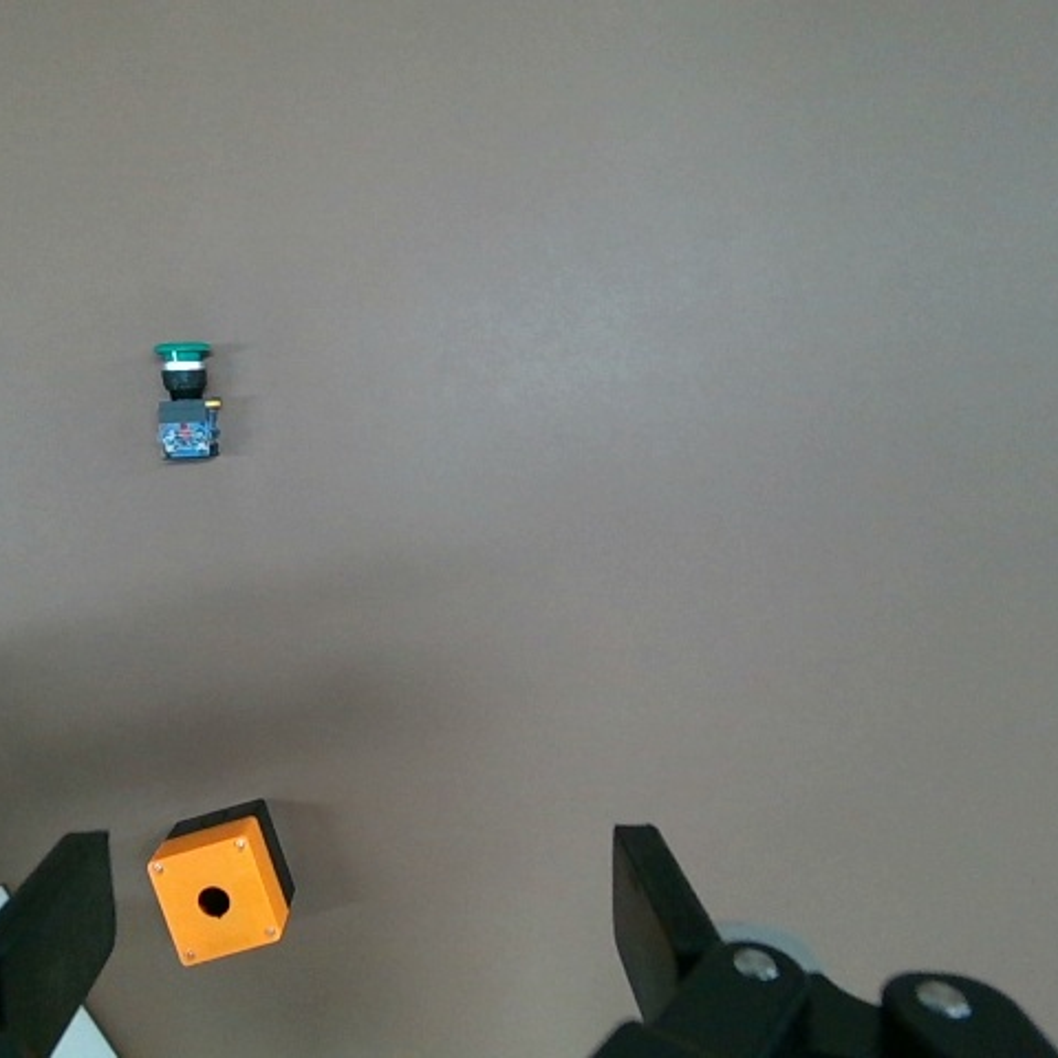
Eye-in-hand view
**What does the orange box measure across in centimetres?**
8.7 centimeters

